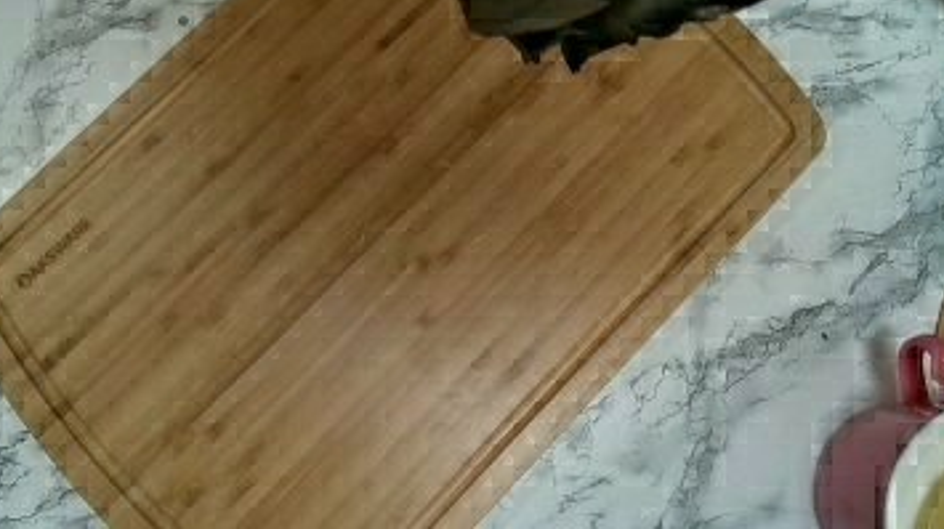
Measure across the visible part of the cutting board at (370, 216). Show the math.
True size: about 29.5 cm
Opposite edges: (195, 29), (566, 424)
Size in pixels = sqrt((566 - 195)^2 + (424 - 29)^2) = 542 px
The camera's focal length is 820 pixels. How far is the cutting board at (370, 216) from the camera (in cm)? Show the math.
Distance from the camera = focal length * true size / size in pixels = 820 * 29.5 / 542 = 44.6 cm
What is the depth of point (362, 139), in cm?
44.5
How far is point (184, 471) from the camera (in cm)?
41.9
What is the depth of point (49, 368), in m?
0.432
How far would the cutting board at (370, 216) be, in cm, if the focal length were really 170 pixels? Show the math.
Distance from the camera = focal length * true size / size in pixels = 170 * 29.5 / 542 = 9.3 cm
